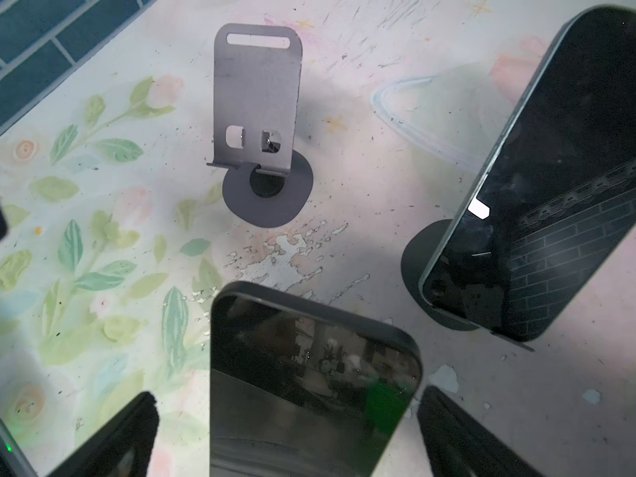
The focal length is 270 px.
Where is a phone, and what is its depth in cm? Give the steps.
Pixel: (315, 371)
Endpoints: (211, 379), (420, 379)
Span in the image = 420 - 211 = 209 px
True span ~ 7.6 cm
Depth = focal length * true span / span in the image = 270 * 7.6 / 209 = 9.8 cm
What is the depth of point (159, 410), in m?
0.210
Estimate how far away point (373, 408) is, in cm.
8.8
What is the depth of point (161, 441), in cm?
20.4
